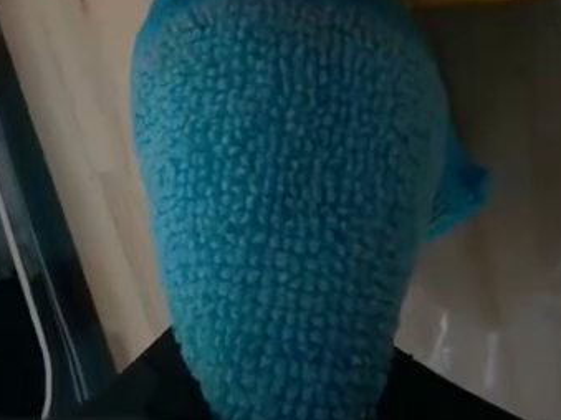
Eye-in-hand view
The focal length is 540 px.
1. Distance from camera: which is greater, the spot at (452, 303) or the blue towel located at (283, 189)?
the spot at (452, 303)
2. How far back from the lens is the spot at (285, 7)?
0.065 meters
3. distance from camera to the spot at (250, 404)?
0.061 meters
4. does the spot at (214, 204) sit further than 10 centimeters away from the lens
nope
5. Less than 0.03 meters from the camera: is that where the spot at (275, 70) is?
nope
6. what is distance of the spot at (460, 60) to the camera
0.117 meters
